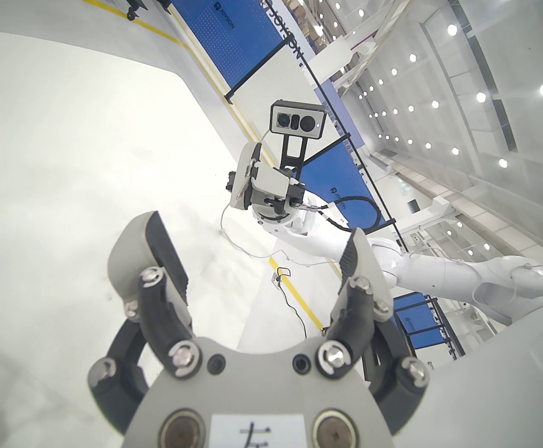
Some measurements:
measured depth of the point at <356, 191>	290.5cm
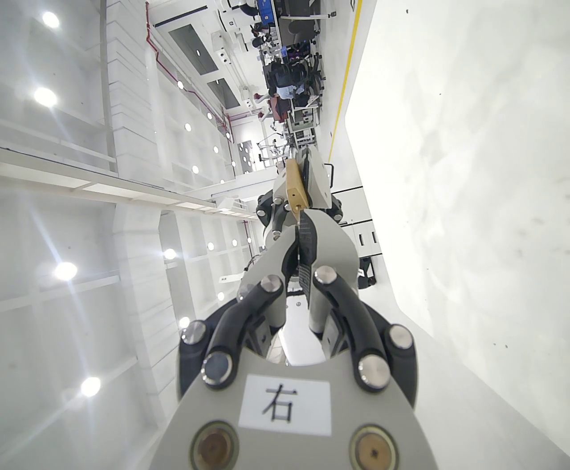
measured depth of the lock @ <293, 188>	14.6cm
